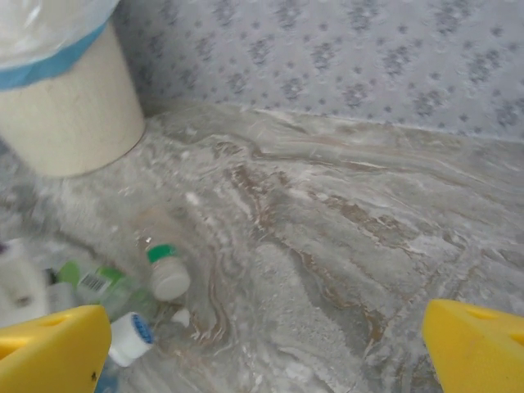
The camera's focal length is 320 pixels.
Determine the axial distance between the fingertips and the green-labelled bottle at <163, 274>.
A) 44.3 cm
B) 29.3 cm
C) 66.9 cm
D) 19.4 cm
D
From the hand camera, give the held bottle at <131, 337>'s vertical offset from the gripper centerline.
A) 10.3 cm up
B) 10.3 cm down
B
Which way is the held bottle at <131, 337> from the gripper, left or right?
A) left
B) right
A
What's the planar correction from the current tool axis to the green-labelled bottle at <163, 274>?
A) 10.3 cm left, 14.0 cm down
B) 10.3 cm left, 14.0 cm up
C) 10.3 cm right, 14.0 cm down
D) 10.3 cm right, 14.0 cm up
A
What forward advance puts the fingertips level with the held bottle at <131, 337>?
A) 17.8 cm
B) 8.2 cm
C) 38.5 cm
B
